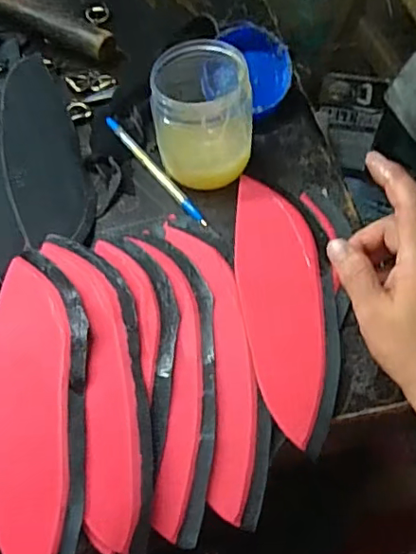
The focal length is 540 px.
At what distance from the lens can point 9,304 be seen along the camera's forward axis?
359 millimetres

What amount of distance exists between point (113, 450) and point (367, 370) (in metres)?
0.178

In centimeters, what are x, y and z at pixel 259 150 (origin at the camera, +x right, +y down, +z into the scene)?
(4.2, -10.5, 48.3)

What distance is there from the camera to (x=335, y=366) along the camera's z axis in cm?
36.2

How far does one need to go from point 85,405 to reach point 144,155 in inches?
9.51

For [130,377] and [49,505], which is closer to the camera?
[49,505]

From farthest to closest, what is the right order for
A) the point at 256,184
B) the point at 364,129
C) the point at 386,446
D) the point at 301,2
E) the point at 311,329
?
the point at 301,2 > the point at 364,129 > the point at 386,446 > the point at 256,184 > the point at 311,329

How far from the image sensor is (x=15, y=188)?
42.9cm

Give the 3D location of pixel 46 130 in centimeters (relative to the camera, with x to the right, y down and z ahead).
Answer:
(-14.0, -12.5, 48.4)

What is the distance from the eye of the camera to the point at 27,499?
0.294 meters

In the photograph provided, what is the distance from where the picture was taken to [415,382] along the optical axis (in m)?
0.326

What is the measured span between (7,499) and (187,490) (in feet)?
0.348

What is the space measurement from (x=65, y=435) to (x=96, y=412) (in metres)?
0.022

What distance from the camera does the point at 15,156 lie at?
1.474 ft

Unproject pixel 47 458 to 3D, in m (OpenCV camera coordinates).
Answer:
(-0.094, 0.106, 0.302)

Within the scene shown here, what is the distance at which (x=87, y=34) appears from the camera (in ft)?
1.759

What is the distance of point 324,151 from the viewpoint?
1.577 ft

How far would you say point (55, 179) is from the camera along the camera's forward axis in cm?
45.2

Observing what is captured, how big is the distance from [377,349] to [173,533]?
0.549 ft

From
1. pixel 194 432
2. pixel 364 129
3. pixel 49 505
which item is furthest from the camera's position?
pixel 364 129

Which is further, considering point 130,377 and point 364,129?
point 364,129

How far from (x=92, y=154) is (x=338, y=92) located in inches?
38.41
